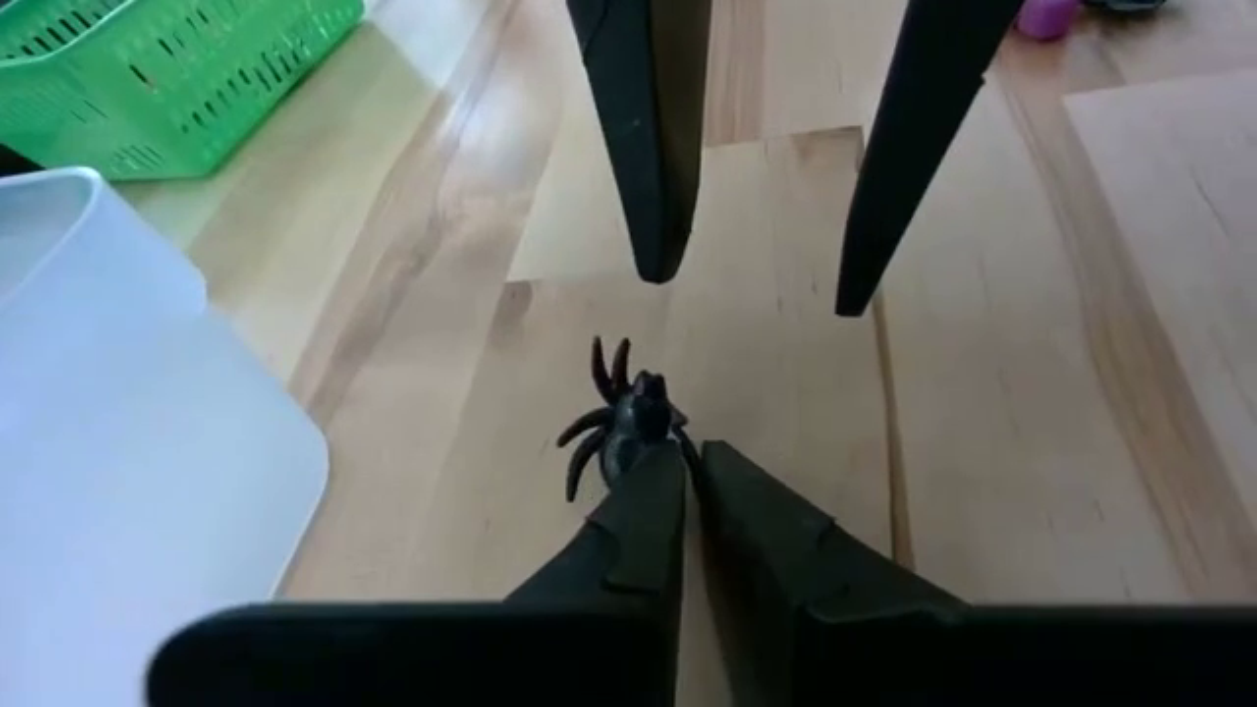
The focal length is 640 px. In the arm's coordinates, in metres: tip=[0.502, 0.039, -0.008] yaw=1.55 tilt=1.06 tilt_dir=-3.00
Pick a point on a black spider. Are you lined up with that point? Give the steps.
Black spider: pixel (619, 417)
Spot straight below the gripper: (698, 484)
Gap right in the picture ≈ -0.012 m
Gap up in the picture ≈ 0.010 m
Picture right, in the arm's axes = (cos(yaw), sin(yaw)) = (cos(1.55), sin(1.55)) = (0.021, 1.000)
Picture up, in the arm's axes = (-sin(yaw), cos(yaw)) = (-1.000, 0.021)
Move = gap right · picture right + gap up · picture up = -0.012 · (0.021, 1.000) + 0.010 · (-1.000, 0.021) = (-0.010, -0.012) m
Target = tip + move = (0.502, 0.039) + (-0.010, -0.012) = (0.492, 0.027) m
Length of the move = √((-0.010)² + (-0.012)²) = 0.016 m
Lined up (within 0.02 m)? 0.016 < 0.02, so yes
